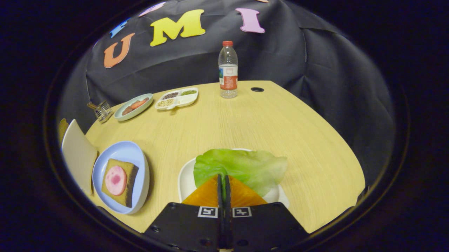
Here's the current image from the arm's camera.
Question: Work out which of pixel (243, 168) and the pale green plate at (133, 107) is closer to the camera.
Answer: Pixel (243, 168).

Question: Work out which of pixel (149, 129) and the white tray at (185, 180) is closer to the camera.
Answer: The white tray at (185, 180).

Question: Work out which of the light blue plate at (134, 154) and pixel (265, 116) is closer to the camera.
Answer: The light blue plate at (134, 154).

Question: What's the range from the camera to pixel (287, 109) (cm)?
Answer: 33 cm.

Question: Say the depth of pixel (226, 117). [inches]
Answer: 12 in.

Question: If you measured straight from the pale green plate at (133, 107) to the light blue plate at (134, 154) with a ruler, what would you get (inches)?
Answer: 13 in.

